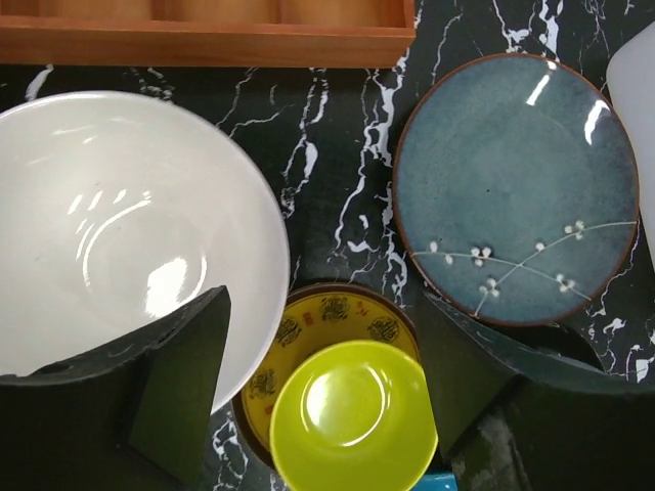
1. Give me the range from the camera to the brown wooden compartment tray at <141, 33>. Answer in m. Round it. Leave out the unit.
0.24
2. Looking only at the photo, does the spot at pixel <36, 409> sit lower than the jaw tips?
yes
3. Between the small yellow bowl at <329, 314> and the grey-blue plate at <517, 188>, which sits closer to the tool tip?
small yellow bowl
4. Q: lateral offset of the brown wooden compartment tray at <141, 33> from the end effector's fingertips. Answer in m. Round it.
left: 0.11
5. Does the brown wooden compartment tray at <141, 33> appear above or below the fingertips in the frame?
above
